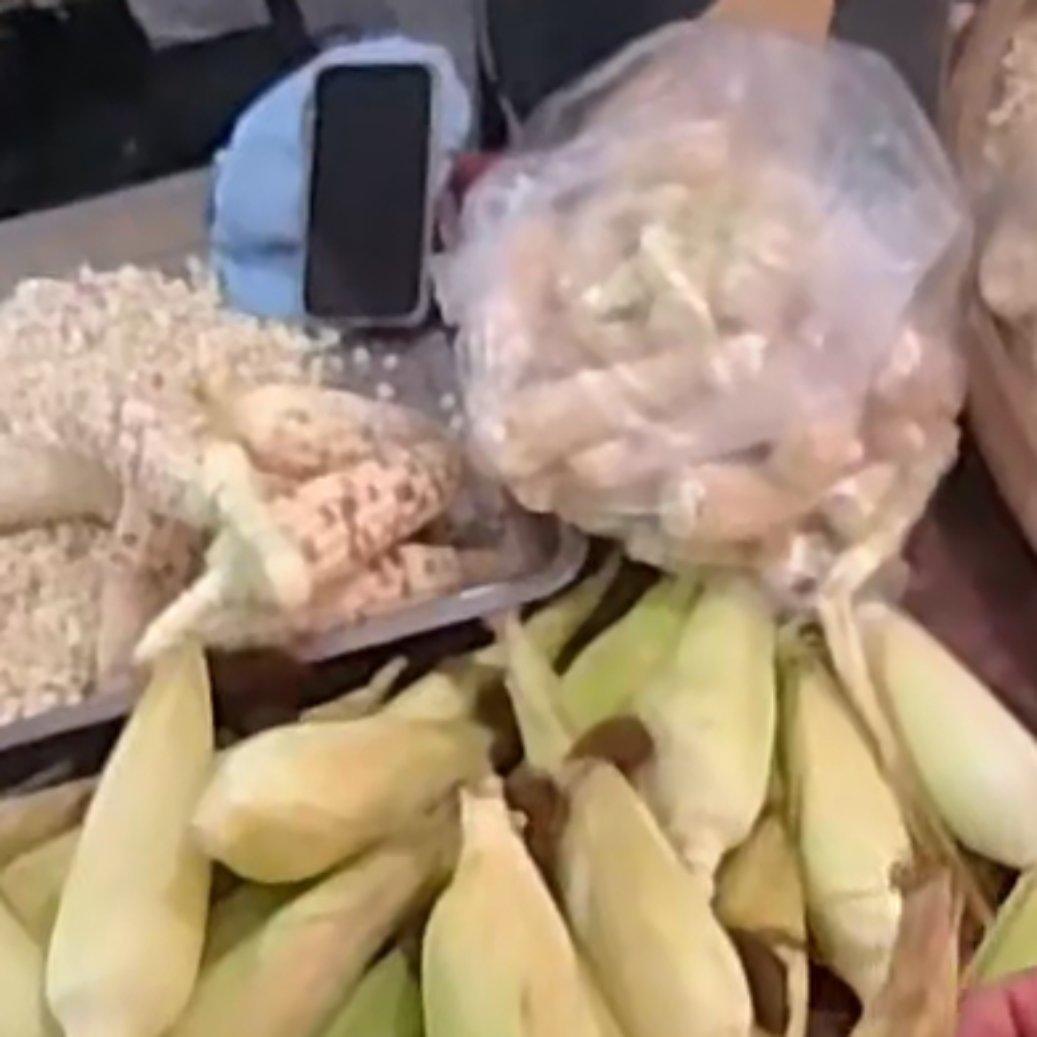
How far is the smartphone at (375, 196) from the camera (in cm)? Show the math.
Edge pixels: (372, 61), (364, 332)
Actual size parallel to the image plane: about 16.6 cm
Size in pixels = sqrt((372 - 364)^2 + (332 - 61)^2) = 271 px
Focal length: about 1750 px
Depth = focal length * actual size / size in pixels = 1750 * 16.6 / 271 = 107.2 cm
